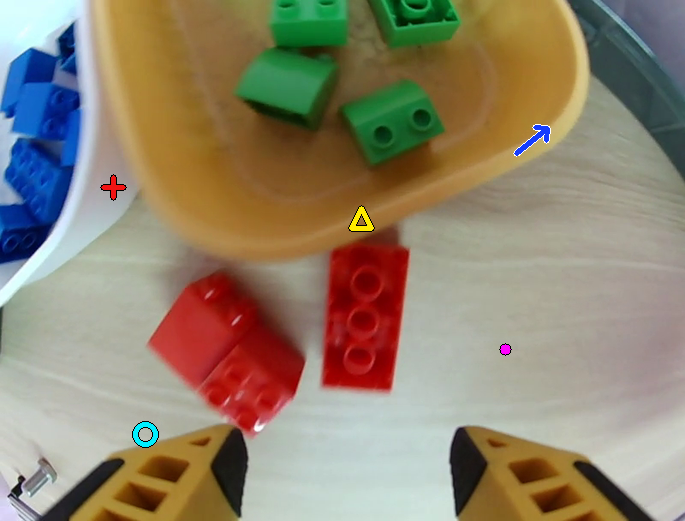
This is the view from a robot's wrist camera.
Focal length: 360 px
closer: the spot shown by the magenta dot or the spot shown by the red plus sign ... The spot shown by the red plus sign
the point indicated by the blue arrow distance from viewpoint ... 90 mm
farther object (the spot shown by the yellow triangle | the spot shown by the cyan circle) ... The spot shown by the cyan circle
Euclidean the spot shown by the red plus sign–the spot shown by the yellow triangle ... 102 mm
